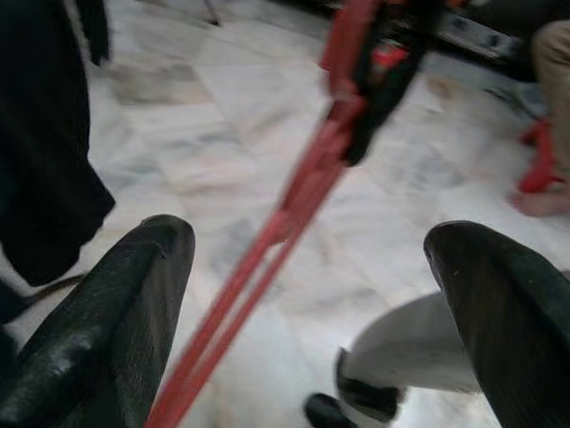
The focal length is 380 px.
Relative to the camera, the spot at x=563, y=52 sits at a depth of 99.9 cm.
When the spot at x=245, y=413 and the spot at x=238, y=224 are compared by distance to the camera, the closer is the spot at x=245, y=413.
The camera sees the spot at x=119, y=250 at a depth of 7.3 cm.
From the lens, the spot at x=262, y=397 is about 81.5 cm away.
From the spot at x=238, y=224 to the spot at x=484, y=387 it is 98.9 cm.
